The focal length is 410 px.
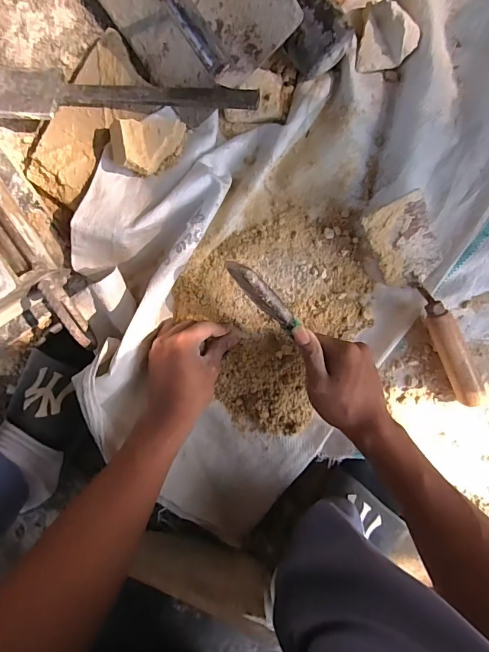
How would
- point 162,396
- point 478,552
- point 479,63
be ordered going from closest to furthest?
point 478,552, point 162,396, point 479,63

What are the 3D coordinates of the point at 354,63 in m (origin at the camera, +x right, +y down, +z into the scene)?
(0.126, -0.302, 0.471)

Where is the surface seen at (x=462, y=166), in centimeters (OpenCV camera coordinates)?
(25.2, -18.6, 48.4)

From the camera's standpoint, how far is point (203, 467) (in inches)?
21.05

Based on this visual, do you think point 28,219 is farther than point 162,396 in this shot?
Yes

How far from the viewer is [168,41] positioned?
0.45 meters

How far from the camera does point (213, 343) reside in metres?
0.49

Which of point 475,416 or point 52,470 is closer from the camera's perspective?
point 52,470

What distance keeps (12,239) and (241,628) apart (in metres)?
0.48

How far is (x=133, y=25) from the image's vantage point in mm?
456

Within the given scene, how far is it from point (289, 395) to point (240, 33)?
1.341ft

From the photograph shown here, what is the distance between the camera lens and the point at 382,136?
497mm

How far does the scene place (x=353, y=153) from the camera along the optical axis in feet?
1.60

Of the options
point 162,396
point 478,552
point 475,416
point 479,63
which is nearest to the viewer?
point 478,552

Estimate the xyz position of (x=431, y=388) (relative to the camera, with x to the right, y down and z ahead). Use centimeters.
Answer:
(23.7, 7.9, 53.3)

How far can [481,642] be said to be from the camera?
23.2cm

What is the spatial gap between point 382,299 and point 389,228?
9.7 centimetres

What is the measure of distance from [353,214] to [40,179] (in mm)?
389

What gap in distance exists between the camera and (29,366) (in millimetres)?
508

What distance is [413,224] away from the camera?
0.47 meters

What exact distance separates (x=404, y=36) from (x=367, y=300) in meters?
0.30

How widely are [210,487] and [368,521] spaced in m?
0.19
